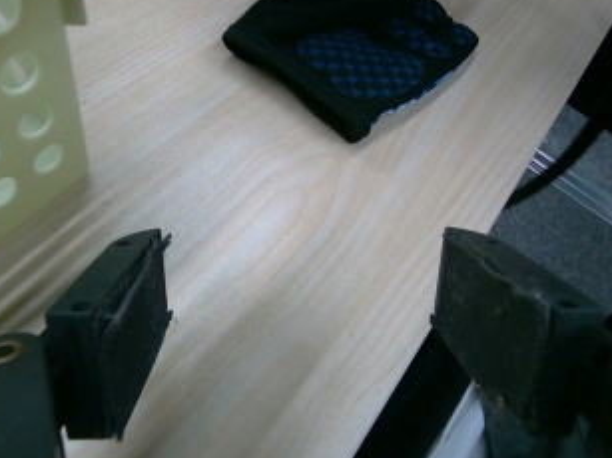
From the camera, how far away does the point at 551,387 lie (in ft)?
0.228

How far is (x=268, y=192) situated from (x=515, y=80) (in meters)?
0.151

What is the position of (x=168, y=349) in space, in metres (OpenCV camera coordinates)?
(-0.039, 0.034, 0.119)

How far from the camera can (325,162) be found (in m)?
0.167

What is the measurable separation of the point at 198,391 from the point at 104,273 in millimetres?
57

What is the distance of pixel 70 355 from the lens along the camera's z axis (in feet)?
0.203

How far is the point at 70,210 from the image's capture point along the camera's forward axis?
5.07 inches

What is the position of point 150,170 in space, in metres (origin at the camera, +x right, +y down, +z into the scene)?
(-0.053, -0.020, 0.143)

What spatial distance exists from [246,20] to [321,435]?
151 mm

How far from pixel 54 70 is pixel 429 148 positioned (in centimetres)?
14.3

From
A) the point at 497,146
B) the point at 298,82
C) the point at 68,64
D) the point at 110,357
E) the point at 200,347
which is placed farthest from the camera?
the point at 497,146

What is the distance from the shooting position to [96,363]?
0.205 feet

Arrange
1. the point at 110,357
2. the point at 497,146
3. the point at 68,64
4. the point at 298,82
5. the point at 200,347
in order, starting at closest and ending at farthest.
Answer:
the point at 110,357
the point at 68,64
the point at 200,347
the point at 298,82
the point at 497,146

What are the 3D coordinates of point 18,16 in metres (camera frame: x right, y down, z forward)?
(-0.053, -0.039, 0.075)

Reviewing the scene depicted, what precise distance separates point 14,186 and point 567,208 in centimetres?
120.1

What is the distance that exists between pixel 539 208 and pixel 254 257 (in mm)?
1083

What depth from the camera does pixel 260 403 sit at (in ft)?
0.393

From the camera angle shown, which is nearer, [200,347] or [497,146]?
[200,347]

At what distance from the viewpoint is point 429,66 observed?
0.635 ft

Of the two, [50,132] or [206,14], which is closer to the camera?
[50,132]

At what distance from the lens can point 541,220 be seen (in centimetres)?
104.5

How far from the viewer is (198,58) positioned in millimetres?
173

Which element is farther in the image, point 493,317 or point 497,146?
point 497,146
